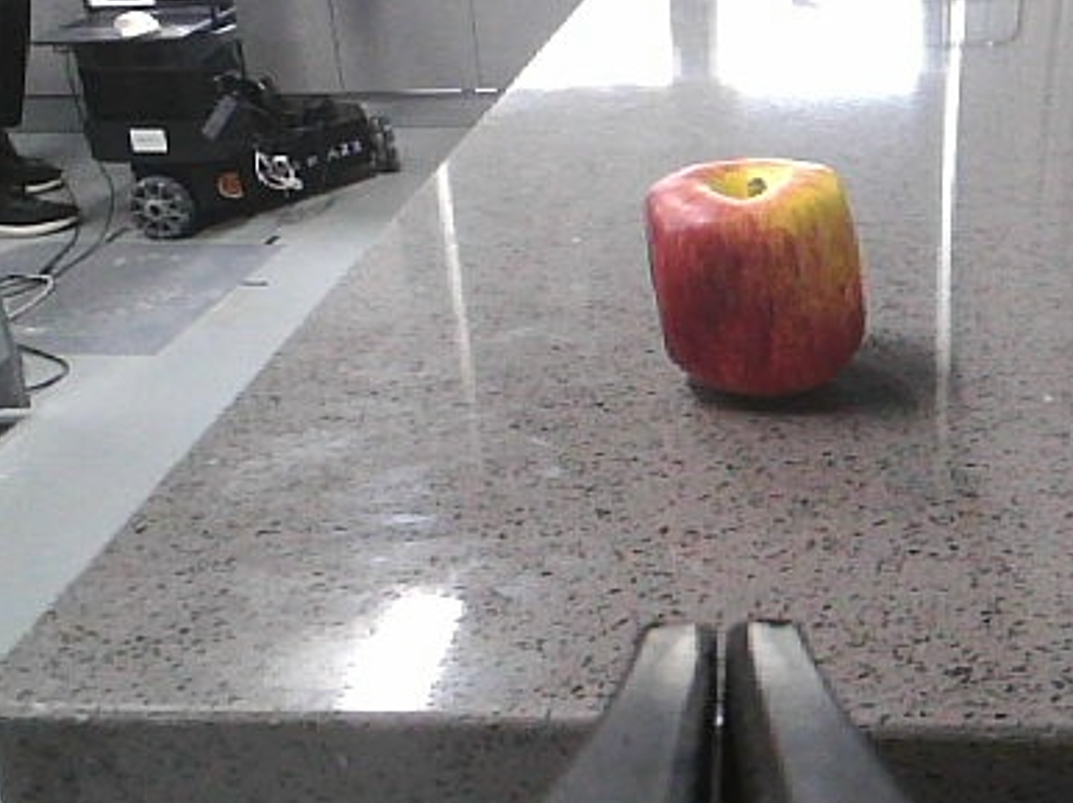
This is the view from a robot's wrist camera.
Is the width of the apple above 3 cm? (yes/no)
yes
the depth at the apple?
Measured from the camera, the apple is 38.8 cm away.
